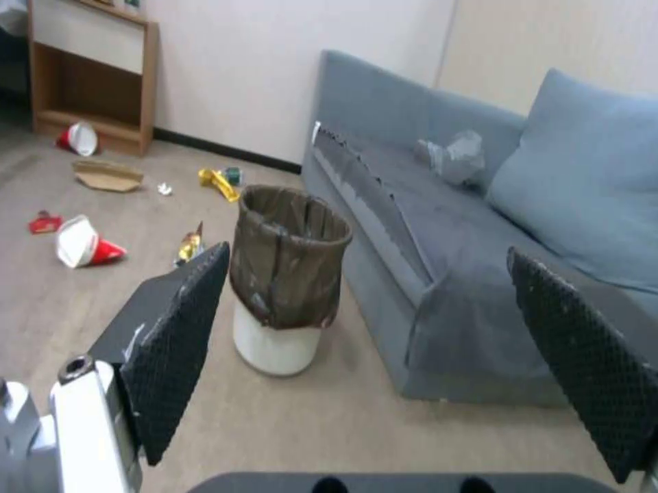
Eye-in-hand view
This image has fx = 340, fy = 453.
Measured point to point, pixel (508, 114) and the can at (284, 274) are 118.6 cm apart.
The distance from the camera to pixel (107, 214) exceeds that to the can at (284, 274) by 40.3 cm.
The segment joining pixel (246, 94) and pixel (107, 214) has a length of 98.0 cm.
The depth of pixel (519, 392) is 87.7 cm.
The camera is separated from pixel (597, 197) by 96.4 cm.
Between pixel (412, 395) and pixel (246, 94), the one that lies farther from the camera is pixel (246, 94).
